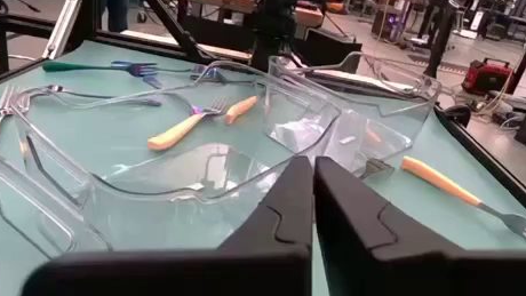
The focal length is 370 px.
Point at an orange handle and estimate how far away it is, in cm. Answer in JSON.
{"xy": [411, 165], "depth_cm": 50.9}
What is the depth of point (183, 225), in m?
0.329
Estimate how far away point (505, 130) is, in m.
3.625
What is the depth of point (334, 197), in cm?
8.0
